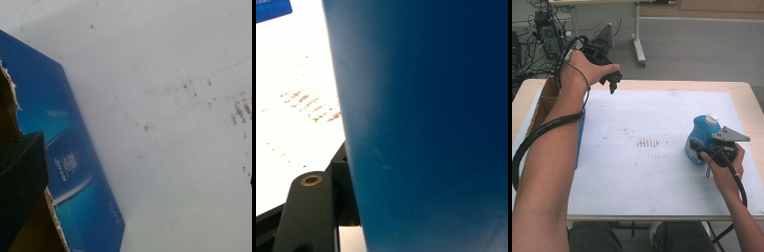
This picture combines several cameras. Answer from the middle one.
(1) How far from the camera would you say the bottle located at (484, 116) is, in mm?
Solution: approx. 40 millimeters
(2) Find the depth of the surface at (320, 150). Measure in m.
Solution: approx. 0.190 meters
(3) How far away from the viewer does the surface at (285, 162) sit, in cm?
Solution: approx. 18.4 centimeters
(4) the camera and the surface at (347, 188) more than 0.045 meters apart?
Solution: yes
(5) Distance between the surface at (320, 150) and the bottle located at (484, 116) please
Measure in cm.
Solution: approx. 16.6 centimeters
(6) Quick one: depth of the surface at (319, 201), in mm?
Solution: approx. 76 millimeters
